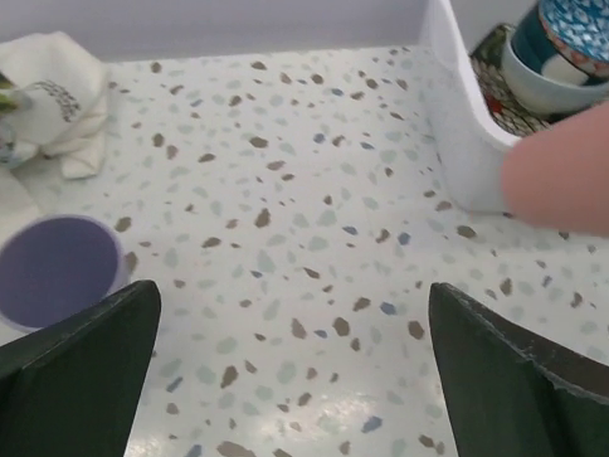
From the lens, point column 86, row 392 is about 10.2 centimeters away.
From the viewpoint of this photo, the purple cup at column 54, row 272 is 38.5 centimeters away.
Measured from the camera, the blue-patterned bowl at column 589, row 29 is 46.1 centimeters away.
